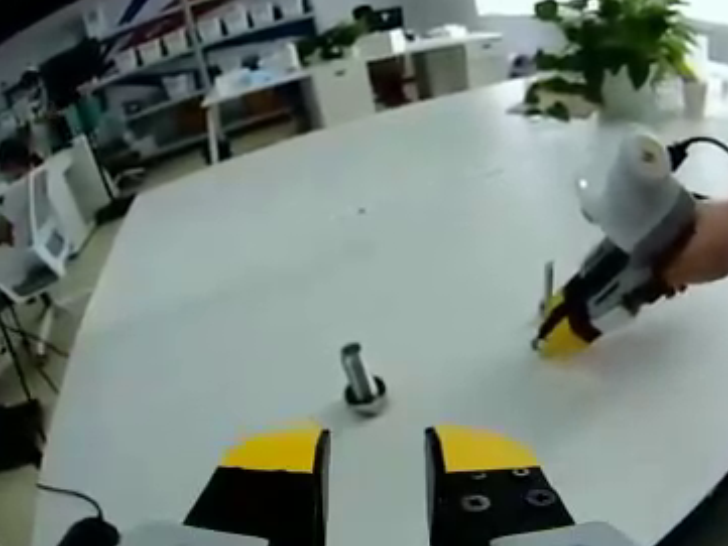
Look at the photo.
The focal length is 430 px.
Who is nearer to the camera, the short upright silver metal stud seen at (359, 377) or the round white table seen at (303, 252)? Use a full sentence.
For the short upright silver metal stud seen at (359, 377) versus the round white table seen at (303, 252), closer to the camera is the short upright silver metal stud.
Depth reading at the green potted plant seen at (616, 47)? (Unit: inches) Use a full sentence.
In this image, the depth of the green potted plant seen at (616, 47) is roughly 27 inches.
Depth check: is point (517, 63) in front of point (323, 260) from the camera's point of view?
No.
